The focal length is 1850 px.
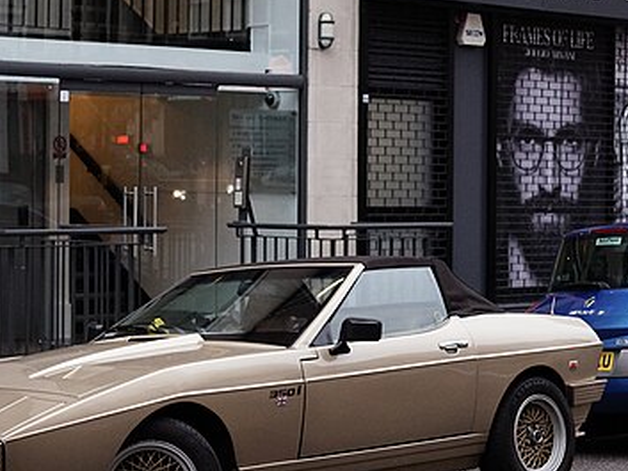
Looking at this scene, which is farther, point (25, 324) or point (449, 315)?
point (25, 324)

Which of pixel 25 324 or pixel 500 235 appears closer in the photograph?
pixel 25 324

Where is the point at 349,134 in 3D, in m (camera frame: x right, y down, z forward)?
(0.33, -0.95, 17.30)

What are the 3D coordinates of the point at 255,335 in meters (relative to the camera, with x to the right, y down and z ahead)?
(-0.30, 0.50, 9.43)

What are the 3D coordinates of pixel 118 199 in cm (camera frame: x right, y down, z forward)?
(-166, -30, 1583)

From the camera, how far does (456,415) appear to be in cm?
983

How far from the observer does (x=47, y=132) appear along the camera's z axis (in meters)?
15.3

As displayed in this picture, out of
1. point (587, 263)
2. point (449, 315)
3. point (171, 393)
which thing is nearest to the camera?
point (171, 393)

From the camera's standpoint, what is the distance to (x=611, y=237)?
12521 millimetres

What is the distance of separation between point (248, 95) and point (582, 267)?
5210mm

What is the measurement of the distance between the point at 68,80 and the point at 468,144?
464 cm

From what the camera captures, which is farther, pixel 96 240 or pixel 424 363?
pixel 96 240

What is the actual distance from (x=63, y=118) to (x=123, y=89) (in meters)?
0.69

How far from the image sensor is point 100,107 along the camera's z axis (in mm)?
15704

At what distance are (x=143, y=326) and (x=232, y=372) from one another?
4.25ft

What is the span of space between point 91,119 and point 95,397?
759 cm

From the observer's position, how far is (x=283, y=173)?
1712 centimetres

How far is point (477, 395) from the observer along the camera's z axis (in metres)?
9.94

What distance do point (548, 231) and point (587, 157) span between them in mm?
1056

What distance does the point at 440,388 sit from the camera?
31.9ft

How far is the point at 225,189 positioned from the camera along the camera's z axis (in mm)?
16756

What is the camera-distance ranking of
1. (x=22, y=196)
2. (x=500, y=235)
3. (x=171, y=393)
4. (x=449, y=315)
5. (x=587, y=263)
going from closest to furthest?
(x=171, y=393) → (x=449, y=315) → (x=587, y=263) → (x=22, y=196) → (x=500, y=235)

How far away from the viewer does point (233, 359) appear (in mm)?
8892
